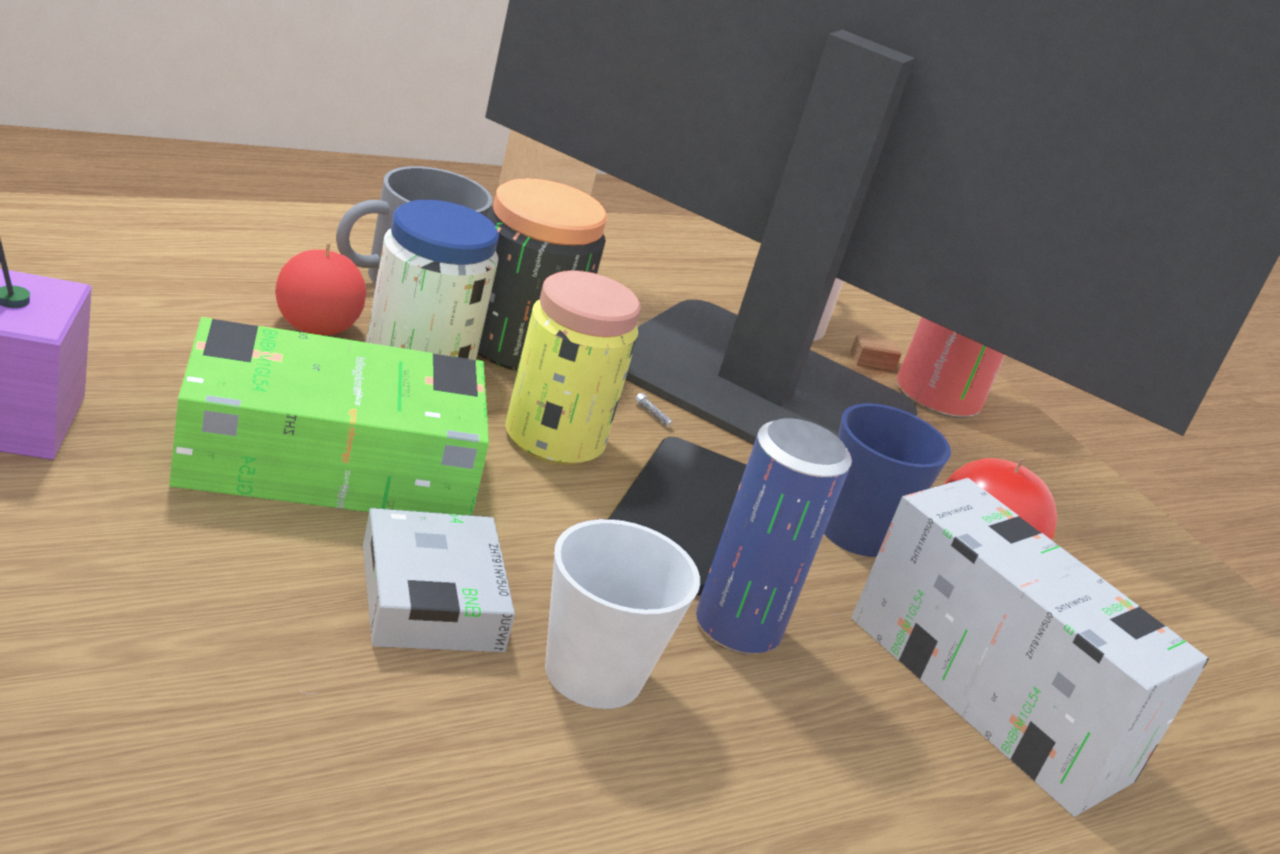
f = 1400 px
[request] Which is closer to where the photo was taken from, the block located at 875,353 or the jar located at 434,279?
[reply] the jar
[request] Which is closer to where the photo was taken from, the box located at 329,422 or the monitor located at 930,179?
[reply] the box
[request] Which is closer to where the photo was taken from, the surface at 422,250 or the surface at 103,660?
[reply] the surface at 103,660
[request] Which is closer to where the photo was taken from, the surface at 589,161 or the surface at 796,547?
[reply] the surface at 796,547
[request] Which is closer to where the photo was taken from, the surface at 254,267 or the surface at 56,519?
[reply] the surface at 56,519
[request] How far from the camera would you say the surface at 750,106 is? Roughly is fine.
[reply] 1.01 metres
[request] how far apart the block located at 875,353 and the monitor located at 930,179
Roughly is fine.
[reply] 0.23 metres
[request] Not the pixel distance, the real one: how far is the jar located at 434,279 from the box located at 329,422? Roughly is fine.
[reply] 0.17 metres
